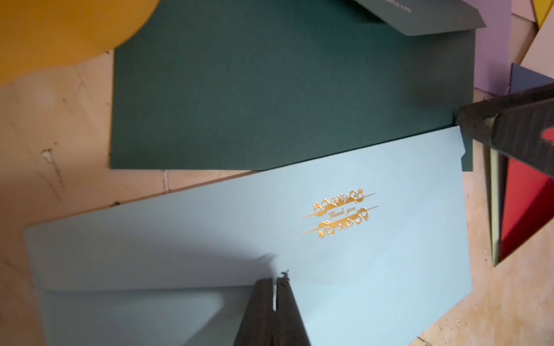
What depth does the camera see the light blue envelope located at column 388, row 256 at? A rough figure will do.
14cm.
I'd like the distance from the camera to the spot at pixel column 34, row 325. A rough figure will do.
7cm.
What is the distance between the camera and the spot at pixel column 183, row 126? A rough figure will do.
8cm.
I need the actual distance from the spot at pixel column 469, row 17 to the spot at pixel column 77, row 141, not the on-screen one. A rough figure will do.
22cm.
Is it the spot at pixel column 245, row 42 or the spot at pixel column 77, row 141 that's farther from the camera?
The spot at pixel column 245, row 42.
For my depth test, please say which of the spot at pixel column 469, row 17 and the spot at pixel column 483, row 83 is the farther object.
The spot at pixel column 483, row 83.
